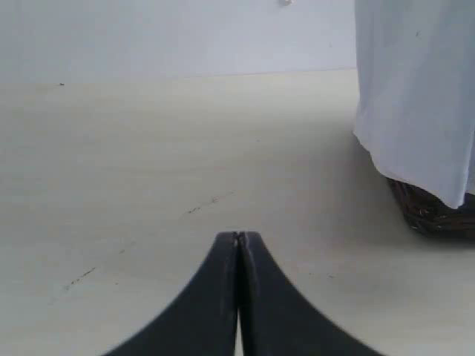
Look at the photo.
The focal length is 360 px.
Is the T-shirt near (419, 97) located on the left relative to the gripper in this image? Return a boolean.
False
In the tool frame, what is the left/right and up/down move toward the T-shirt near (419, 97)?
13.0 centimeters to the right, 2.2 centimeters up
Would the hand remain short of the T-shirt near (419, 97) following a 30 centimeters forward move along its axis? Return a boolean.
False
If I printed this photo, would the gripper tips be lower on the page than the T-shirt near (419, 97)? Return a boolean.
True
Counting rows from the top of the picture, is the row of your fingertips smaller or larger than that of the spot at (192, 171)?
Larger
